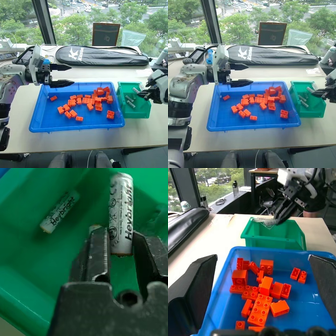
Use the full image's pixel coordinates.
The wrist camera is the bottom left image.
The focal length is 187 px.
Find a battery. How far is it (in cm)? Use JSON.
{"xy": [120, 211], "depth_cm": 11.4}
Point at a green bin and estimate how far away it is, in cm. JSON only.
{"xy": [29, 273], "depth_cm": 17.4}
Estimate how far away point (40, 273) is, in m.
0.176
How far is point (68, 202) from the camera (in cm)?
18.9
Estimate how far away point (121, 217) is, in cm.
11.2
